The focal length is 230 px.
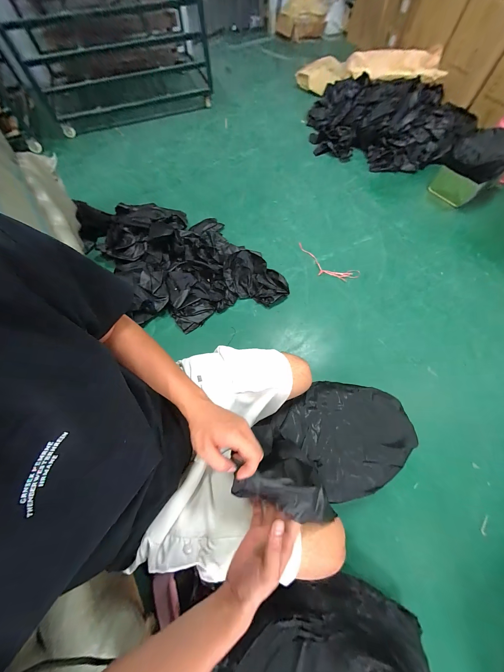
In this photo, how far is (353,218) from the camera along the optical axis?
4.384ft

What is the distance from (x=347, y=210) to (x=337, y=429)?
1292 millimetres

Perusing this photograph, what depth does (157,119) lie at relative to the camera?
1746 millimetres

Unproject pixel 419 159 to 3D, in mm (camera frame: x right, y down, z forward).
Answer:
(1071, -1127, 1480)

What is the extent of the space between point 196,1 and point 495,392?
8.984 feet

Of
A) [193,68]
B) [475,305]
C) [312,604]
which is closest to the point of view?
[312,604]

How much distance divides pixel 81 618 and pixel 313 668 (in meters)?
0.497

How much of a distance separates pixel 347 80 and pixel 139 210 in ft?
5.669

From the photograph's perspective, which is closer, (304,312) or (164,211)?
(304,312)

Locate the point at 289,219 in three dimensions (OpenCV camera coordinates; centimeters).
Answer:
(22.1, -68.2, 135.8)

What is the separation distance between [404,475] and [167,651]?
912mm

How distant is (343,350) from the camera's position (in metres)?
1.024

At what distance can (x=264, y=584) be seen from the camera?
0.302 m

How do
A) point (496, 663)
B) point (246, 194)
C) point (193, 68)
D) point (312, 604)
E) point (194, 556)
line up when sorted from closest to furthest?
point (194, 556) < point (312, 604) < point (496, 663) < point (246, 194) < point (193, 68)

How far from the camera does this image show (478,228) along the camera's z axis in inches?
52.01

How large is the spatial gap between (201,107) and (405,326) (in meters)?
2.163

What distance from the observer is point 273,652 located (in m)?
0.527

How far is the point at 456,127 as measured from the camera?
1.388 metres

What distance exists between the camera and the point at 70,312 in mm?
244

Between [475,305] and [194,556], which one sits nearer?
[194,556]

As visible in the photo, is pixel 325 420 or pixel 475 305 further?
pixel 475 305

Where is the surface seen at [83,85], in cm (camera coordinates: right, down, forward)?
(-131.4, -195.0, 180.2)

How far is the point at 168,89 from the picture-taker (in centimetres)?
173.1
